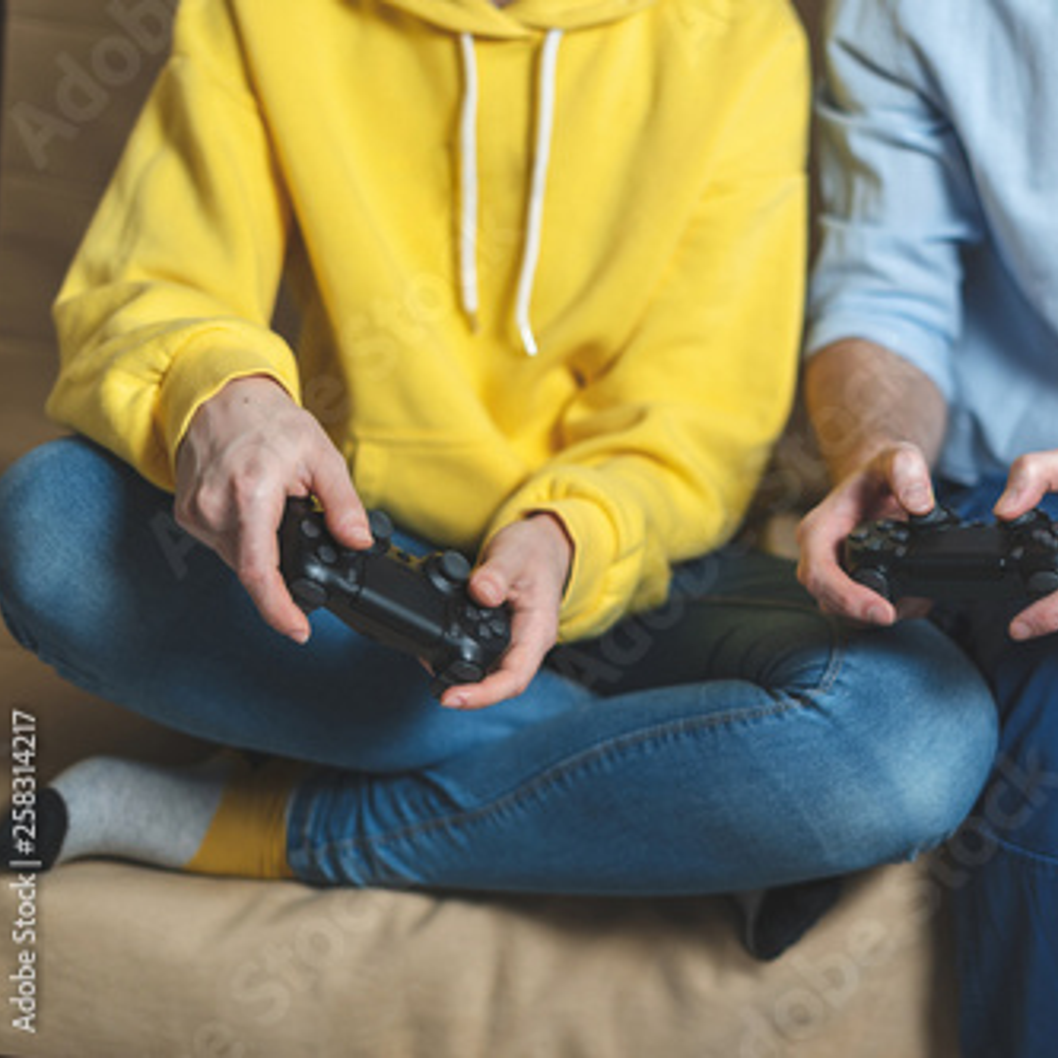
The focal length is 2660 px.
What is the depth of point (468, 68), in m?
1.827
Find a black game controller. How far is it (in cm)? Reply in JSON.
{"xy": [970, 557], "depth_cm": 158.6}
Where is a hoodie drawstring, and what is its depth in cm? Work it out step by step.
Location: (532, 185)
Opposite edges: (529, 354), (551, 30)
Size in the image = sqrt((551 - 529)^2 + (354 - 30)^2) = 325 px
Real size: about 22.5 cm
Depth = focal length * real size / size in the image = 2660 * 22.5 / 325 = 184.2 cm
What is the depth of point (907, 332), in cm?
192.9
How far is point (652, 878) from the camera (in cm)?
171.5
